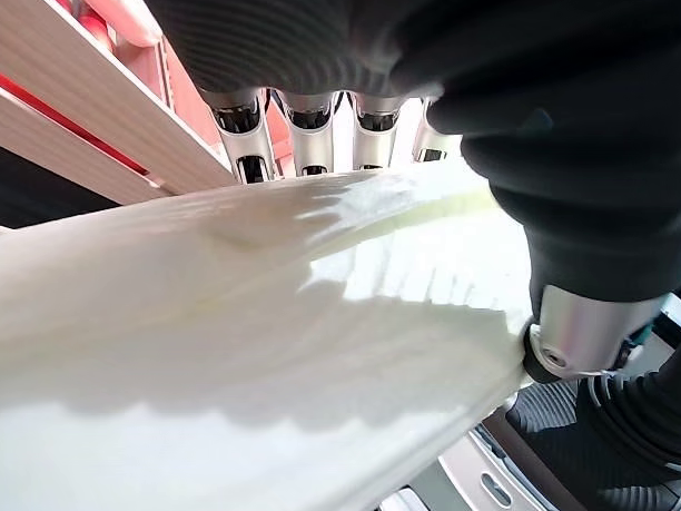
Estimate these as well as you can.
direct distance the spot at pixel <159, 433>–the spot at pixel <223, 62> (cm) = 9
further back: the spot at pixel <333, 412> or the spot at pixel <321, 248> = spot at pixel <321, 248>
the spot at pixel <223, 62> compared to the spot at pixel <459, 170>, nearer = spot at pixel <223, 62>
3D dist the spot at pixel <38, 498> to the spot at pixel <459, 170> (cm) = 15
